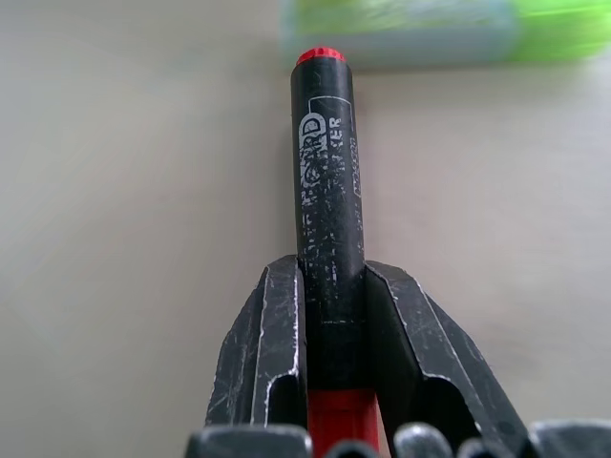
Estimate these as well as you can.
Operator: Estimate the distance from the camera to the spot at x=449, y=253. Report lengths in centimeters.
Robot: 10.5
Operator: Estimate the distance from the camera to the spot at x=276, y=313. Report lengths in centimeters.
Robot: 6.8
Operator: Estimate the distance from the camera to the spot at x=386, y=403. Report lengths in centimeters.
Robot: 7.2
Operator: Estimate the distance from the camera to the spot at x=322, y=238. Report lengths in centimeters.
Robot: 9.0
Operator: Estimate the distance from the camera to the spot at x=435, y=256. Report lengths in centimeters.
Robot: 10.5
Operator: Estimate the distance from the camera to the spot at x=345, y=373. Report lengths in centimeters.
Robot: 8.0
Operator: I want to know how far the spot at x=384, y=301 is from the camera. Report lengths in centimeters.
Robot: 7.5
